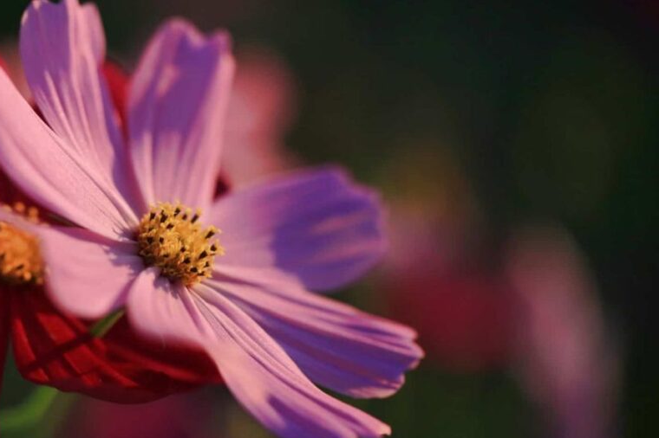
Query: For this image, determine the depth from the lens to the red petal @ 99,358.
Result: 0.246 meters
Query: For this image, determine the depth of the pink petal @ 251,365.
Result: 0.239 meters
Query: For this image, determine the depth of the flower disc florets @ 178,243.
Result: 0.265 meters
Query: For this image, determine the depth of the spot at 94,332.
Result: 0.254 meters
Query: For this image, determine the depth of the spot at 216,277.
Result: 0.281 meters
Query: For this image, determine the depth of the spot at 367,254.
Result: 0.300 meters
